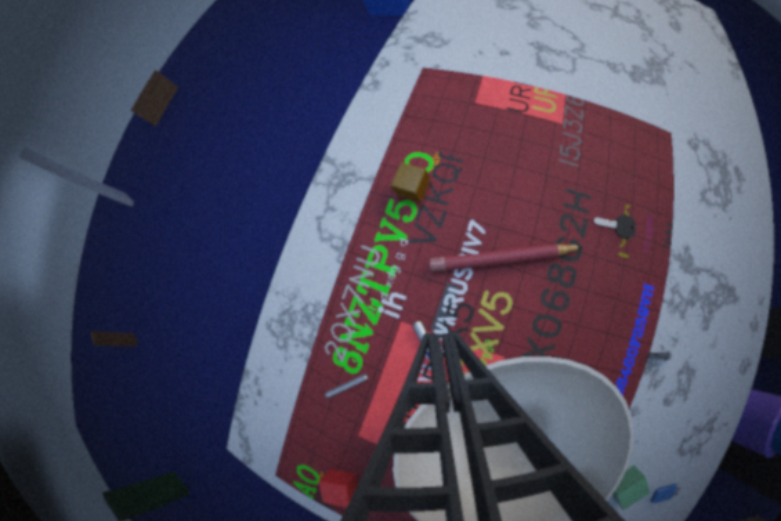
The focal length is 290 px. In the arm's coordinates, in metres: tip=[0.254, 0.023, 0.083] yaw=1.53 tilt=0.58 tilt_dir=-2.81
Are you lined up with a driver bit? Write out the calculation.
Driver bit: pixel (347, 386)
Where the gripper would land: (462, 316)
Error right in the picture ≈ -0.112 m
Error up in the picture ≈ -0.072 m
Picture right, in the arm's axes = (cos(yaw), sin(yaw)) = (cos(1.53), sin(1.53)) = (0.041, 0.999)
Picture up, in the arm's axes = (-sin(yaw), cos(yaw)) = (-0.999, 0.041)
Move = error right × picture right + error up × picture up = -0.112 × (0.041, 0.999) + (-0.072) × (-0.999, 0.041) = (0.067, -0.115) m
Goal = tip + move = (0.254, 0.023) + (0.067, -0.115) = (0.321, -0.092) m
Distance to move = √(0.067² + (-0.115)²) = 0.133 m
Lined up (within 0.02 m)? 0.133 ≥ 0.02, so no
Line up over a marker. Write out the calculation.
Marker: pixel (499, 257)
Where the gripper would land: (462, 316)
Error right in the picture ≈ 0.037 m
Error up in the picture ≈ 0.051 m
Picture right, in the arm's axes = (cos(yaw), sin(yaw)) = (cos(1.53), sin(1.53)) = (0.041, 0.999)
Picture up, in the arm's axes = (-sin(yaw), cos(yaw)) = (-0.999, 0.041)
Move = error right × picture right + error up × picture up = 0.037 × (0.041, 0.999) + 0.051 × (-0.999, 0.041) = (-0.049, 0.039) m
Goal = tip + move = (0.254, 0.023) + (-0.049, 0.039) = (0.205, 0.062) m
Distance to move = √((-0.049)² + 0.039²) = 0.063 m
Lined up to begin with (within 0.02 m)? 0.063 ≥ 0.02, so no
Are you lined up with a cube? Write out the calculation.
Cube: pixel (411, 181)
Where the gripper would land: (462, 316)
Error right in the picture ≈ -0.039 m
Error up in the picture ≈ 0.126 m
Picture right, in the arm's axes = (cos(yaw), sin(yaw)) = (cos(1.53), sin(1.53)) = (0.041, 0.999)
Picture up, in the arm's axes = (-sin(yaw), cos(yaw)) = (-0.999, 0.041)
Move = error right × picture right + error up × picture up = -0.039 × (0.041, 0.999) + 0.126 × (-0.999, 0.041) = (-0.127, -0.034) m
Goal = tip + move = (0.254, 0.023) + (-0.127, -0.034) = (0.127, -0.011) m
Distance to move = √((-0.127)² + (-0.034)²) = 0.131 m
Lined up (within 0.02 m)? 0.131 ≥ 0.02, so no
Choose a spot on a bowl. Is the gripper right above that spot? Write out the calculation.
Bowl: pixel (563, 415)
Where the gripper would land: (462, 316)
Error right in the picture ≈ 0.095 m
Error up in the picture ≈ -0.103 m
Picture right, in the arm's axes = (cos(yaw), sin(yaw)) = (cos(1.53), sin(1.53)) = (0.041, 0.999)
Picture up, in the arm's axes = (-sin(yaw), cos(yaw)) = (-0.999, 0.041)
Move = error right × picture right + error up × picture up = 0.095 × (0.041, 0.999) + (-0.103) × (-0.999, 0.041) = (0.107, 0.091) m
Goal = tip + move = (0.254, 0.023) + (0.107, 0.091) = (0.361, 0.114) m
Distance to move = √(0.107² + 0.091²) = 0.140 m
Lined up (within 0.02 m)? 0.140 ≥ 0.02, so no
